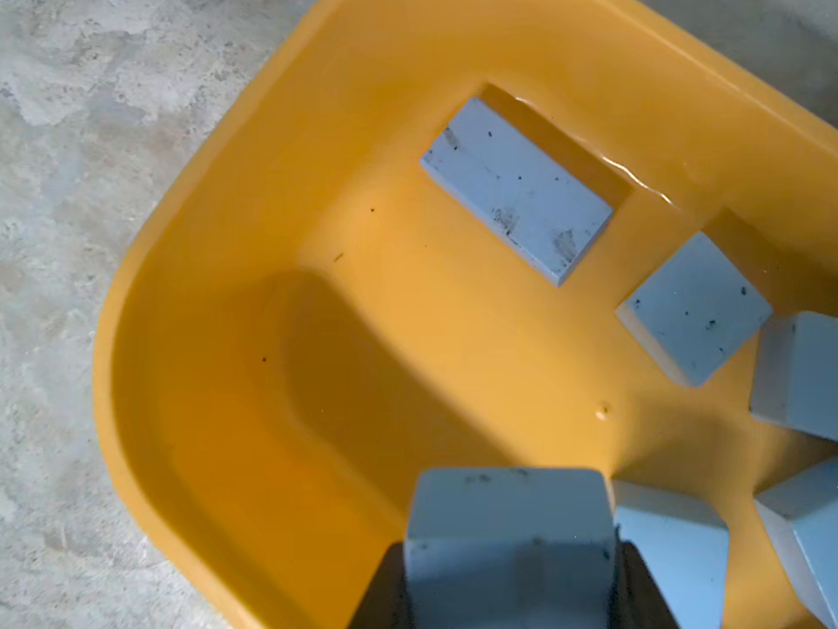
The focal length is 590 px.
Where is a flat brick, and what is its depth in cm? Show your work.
Pixel: (517, 199)
Edge pixels: (443, 131), (587, 249)
Span in the image = √((587 − 443)² + (249 − 131)²) = 186 px
True span ≈ 5.8 cm
Distance from the camera = focal length × true span ÷ span in the image = 590 × 5.8 ÷ 186 = 18.4 cm
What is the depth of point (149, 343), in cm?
16.0
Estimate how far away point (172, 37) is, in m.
0.223
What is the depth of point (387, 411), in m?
0.191
